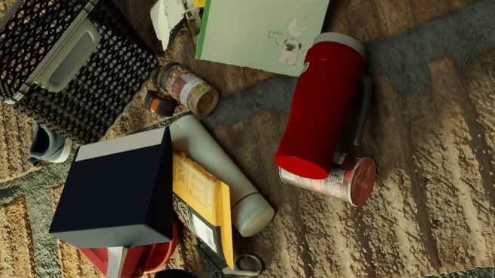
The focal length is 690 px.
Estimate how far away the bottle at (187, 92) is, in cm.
120.9
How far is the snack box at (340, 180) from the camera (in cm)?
100.8
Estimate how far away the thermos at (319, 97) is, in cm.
97.5
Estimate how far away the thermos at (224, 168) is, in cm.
114.5
